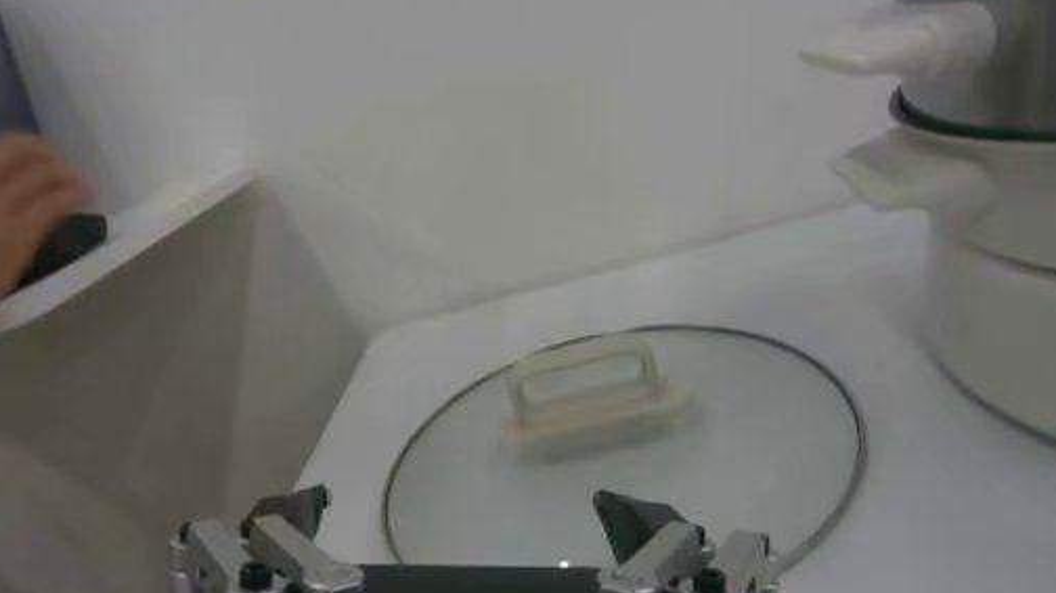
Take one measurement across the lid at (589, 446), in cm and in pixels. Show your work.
Physical span ≈ 27.6 cm
Opposite edges: (407, 446), (864, 446)
Span in the image = 864 - 407 = 457 px
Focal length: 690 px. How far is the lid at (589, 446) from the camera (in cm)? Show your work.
Distance from the camera = focal length * physical span / span in the image = 690 * 27.6 / 457 = 41.7 cm
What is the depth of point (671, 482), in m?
0.369
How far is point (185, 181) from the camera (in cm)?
69.8
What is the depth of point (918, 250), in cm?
49.2
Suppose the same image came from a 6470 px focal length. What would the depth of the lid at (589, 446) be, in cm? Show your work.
Distance from the camera = focal length * physical span / span in the image = 6470 * 27.6 / 457 = 390.7 cm
